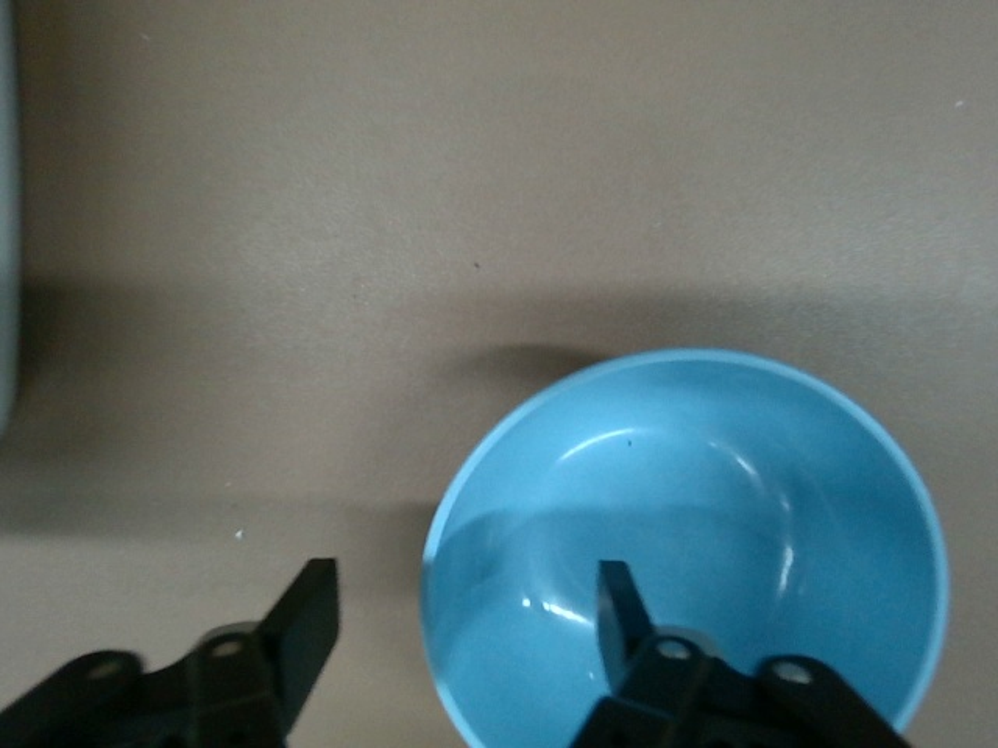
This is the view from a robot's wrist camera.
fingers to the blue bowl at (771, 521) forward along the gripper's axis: 0.028m
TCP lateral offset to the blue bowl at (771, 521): right 0.095m
